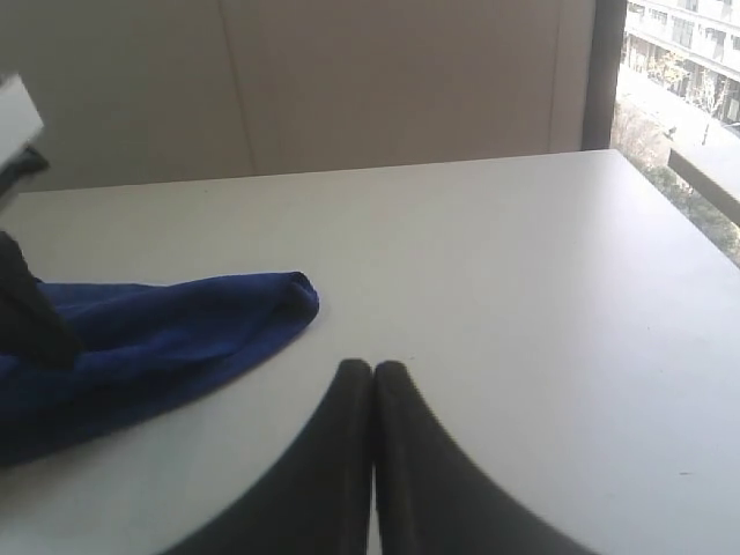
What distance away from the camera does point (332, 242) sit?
1.846ft

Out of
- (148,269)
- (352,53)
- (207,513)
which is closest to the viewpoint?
(207,513)

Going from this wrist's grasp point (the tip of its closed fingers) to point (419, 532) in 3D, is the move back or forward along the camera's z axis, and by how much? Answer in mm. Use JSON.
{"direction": "back", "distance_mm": 58}

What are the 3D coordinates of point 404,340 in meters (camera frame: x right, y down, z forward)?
(0.026, 0.063, 0.415)

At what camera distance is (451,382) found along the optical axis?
0.373 meters

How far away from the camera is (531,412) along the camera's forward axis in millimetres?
346

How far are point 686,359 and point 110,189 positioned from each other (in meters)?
0.675

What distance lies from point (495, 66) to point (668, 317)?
0.634 meters

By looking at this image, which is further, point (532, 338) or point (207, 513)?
point (532, 338)

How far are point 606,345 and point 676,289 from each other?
0.322 ft

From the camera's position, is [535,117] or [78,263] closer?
[78,263]

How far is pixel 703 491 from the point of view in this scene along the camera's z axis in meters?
0.290

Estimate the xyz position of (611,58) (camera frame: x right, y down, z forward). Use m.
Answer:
(0.411, -0.332, 0.974)

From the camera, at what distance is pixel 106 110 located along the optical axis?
0.875m

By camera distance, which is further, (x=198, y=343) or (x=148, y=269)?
(x=148, y=269)

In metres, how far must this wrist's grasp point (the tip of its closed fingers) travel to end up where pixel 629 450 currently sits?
0.252

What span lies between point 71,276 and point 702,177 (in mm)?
658

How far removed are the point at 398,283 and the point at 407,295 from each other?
2.0 cm

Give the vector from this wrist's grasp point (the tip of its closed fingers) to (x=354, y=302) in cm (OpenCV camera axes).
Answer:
(-1.3, 0.6, 34.4)

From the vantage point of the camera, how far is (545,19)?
3.026 ft

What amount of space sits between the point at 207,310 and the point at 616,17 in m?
0.856

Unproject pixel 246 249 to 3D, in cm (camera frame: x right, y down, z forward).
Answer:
(-12.0, -0.5, 56.3)

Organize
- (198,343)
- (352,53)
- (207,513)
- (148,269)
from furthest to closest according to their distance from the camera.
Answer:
(352,53) > (148,269) > (198,343) > (207,513)

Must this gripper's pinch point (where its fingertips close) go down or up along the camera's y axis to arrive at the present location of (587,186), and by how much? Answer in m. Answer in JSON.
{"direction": "up", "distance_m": 0.108}

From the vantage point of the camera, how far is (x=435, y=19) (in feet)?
2.913

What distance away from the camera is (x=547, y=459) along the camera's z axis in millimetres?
314

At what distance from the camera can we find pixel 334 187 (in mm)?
685
